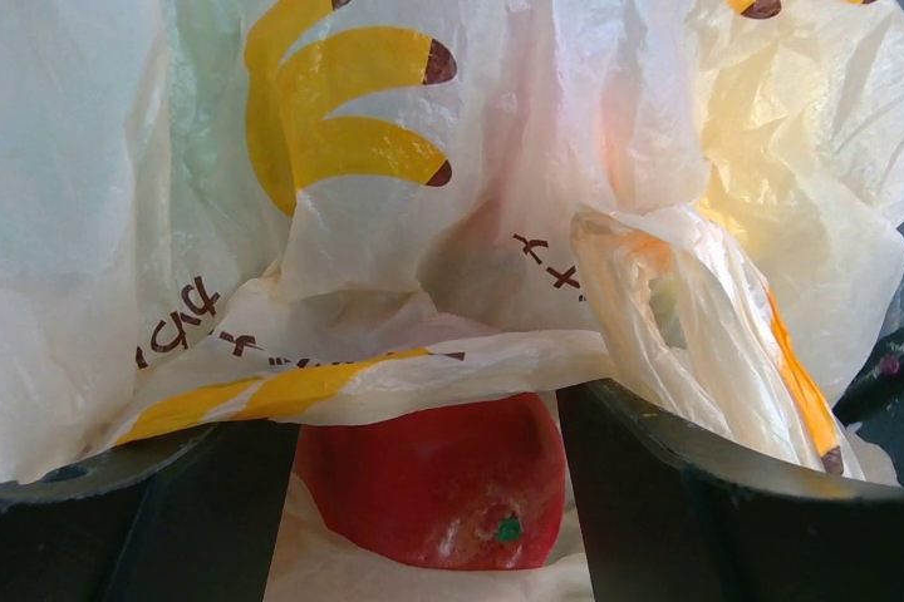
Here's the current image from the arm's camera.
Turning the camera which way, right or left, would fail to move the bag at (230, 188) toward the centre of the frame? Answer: right
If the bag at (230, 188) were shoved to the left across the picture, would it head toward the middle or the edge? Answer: the edge
